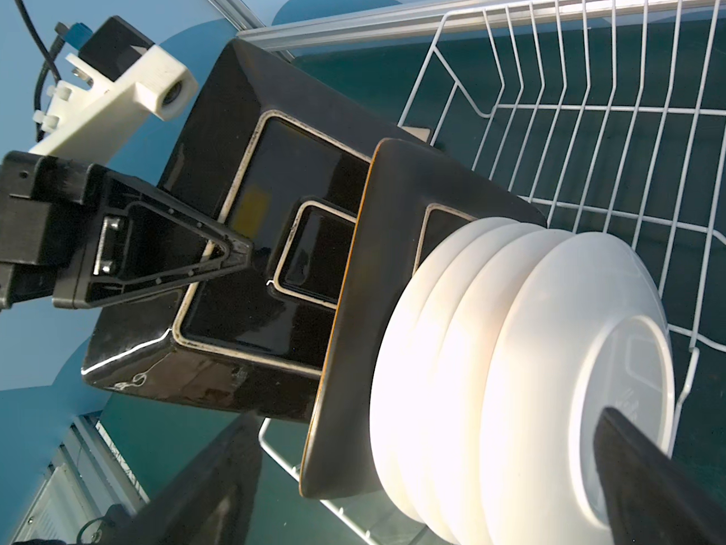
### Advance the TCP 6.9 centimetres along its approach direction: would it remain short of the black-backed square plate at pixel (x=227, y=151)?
yes

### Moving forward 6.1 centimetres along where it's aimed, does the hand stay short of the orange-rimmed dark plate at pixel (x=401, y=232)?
yes

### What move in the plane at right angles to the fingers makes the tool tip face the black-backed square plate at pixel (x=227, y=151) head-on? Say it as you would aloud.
twelve centimetres to the left, two centimetres up

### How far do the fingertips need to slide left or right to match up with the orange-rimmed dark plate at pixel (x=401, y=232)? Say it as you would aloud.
one centimetre to the left

